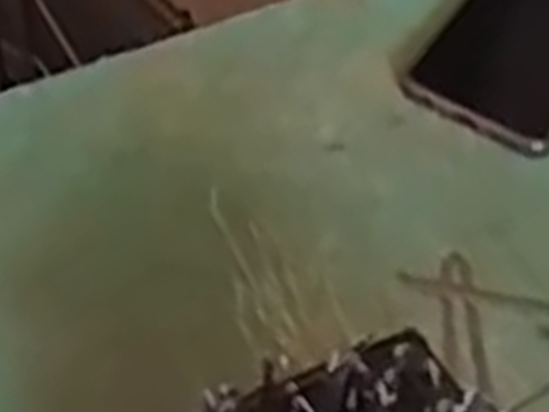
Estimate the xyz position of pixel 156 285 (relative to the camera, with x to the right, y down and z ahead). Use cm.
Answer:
(-5.0, 3.4, 56.8)

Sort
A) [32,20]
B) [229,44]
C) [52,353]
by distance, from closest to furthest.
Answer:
[52,353] < [229,44] < [32,20]

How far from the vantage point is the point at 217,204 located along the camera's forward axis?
1.930 ft

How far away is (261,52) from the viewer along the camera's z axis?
25.11 inches

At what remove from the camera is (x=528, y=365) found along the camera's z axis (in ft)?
1.832

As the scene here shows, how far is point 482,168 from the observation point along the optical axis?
625 mm

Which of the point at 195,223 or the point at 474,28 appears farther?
the point at 474,28

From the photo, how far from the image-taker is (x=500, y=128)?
0.641 meters

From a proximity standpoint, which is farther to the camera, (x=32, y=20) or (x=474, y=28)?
(x=32, y=20)

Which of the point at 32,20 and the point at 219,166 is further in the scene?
the point at 32,20

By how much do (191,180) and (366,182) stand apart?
7.9cm

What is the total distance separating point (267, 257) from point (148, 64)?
11.5cm

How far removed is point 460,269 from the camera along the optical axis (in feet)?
1.922

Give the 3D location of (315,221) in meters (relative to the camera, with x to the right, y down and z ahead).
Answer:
(0.017, 0.007, 0.592)

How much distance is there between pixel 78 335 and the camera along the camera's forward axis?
556 mm

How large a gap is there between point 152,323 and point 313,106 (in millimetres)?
135

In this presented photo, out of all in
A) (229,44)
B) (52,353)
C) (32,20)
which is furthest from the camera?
(32,20)

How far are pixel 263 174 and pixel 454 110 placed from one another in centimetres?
10.5

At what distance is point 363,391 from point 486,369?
0.547ft

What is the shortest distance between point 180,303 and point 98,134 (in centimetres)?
9.0

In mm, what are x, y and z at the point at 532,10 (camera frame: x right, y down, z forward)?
(127, -97, 681)

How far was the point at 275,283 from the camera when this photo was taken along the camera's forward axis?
22.58 inches

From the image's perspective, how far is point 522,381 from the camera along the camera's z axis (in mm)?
553
